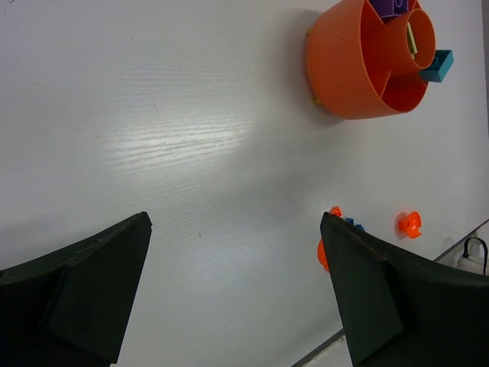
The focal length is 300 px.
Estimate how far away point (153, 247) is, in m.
0.28
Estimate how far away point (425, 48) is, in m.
0.34
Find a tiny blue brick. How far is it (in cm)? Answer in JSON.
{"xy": [438, 69], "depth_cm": 34.2}
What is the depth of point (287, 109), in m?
0.37
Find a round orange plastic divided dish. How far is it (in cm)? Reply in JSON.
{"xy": [362, 66], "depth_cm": 30.4}
